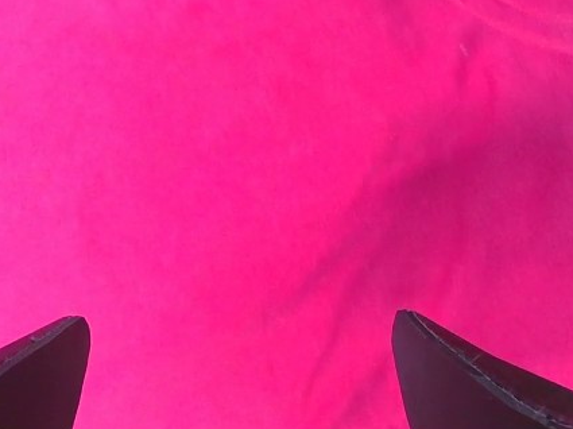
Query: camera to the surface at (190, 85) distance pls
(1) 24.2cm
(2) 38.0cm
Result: 1
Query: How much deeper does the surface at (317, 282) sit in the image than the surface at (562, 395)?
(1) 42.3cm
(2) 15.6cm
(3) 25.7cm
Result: 2
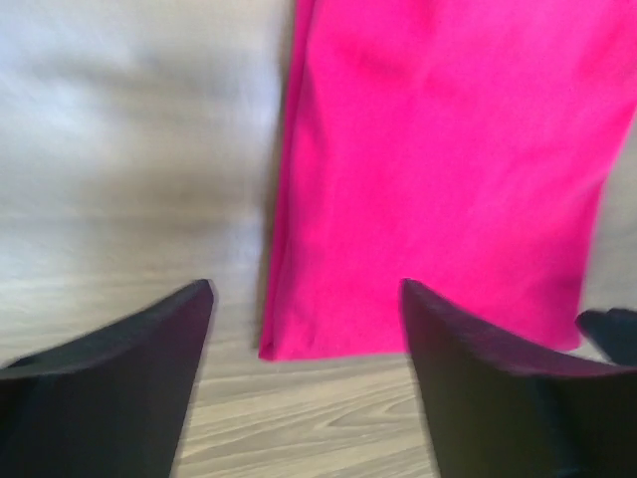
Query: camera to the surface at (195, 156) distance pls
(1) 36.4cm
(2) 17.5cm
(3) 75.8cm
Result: 2
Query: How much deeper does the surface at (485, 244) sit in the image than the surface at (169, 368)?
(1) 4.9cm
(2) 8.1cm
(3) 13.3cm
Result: 3
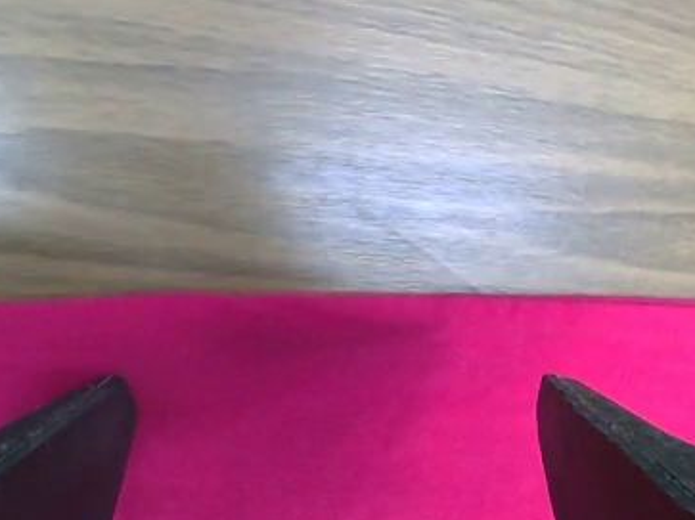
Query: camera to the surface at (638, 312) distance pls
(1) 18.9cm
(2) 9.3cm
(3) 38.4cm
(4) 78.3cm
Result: 1
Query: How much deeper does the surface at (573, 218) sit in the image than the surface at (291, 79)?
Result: 2.7cm
